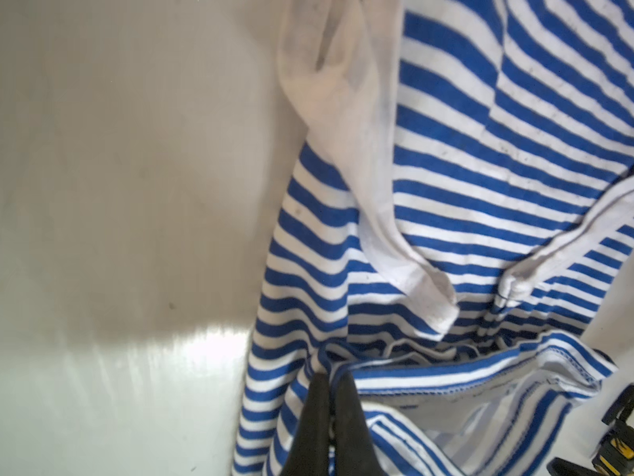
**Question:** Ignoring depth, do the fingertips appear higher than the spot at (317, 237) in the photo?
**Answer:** No

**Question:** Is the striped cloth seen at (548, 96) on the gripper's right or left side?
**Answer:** right

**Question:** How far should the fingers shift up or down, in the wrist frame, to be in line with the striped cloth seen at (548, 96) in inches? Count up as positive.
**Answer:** 3.4

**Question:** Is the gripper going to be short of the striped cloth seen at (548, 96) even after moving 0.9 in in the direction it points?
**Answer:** Yes

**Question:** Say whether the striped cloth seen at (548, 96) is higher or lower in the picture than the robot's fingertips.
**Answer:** Higher

